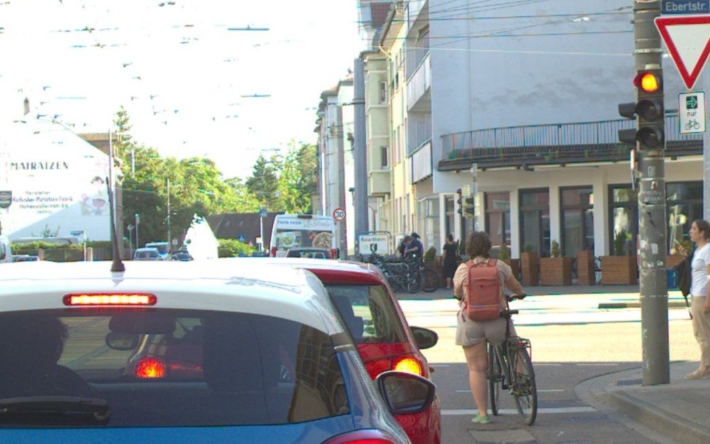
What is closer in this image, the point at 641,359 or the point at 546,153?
the point at 641,359

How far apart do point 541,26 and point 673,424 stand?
55362 millimetres

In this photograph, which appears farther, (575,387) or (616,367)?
(616,367)

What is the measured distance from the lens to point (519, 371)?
69.6 ft

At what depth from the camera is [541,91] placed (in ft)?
242

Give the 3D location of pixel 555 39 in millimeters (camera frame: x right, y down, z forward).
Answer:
(6386, -5778, 73937)

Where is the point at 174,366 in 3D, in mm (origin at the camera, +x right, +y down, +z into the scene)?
(-453, 359, 5834)

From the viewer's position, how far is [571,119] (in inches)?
2911

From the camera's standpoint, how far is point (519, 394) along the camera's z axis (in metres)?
21.3

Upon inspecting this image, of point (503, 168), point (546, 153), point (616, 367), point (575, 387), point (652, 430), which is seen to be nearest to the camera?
point (652, 430)

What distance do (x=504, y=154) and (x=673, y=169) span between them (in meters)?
6.84

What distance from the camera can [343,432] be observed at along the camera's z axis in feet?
19.3

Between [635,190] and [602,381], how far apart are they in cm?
4566

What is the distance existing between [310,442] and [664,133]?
227 ft

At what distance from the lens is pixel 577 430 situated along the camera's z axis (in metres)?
19.6

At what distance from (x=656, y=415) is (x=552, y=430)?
3.56 ft

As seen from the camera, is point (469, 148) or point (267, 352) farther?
point (469, 148)

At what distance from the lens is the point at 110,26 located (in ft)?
134

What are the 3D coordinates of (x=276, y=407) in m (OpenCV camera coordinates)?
(-0.20, 0.46, 5.81)

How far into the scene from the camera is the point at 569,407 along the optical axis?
21.8 meters

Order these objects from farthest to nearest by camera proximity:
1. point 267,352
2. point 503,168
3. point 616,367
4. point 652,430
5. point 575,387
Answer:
point 503,168, point 616,367, point 575,387, point 652,430, point 267,352

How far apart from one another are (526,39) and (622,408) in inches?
2094

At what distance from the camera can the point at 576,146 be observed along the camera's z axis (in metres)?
74.0
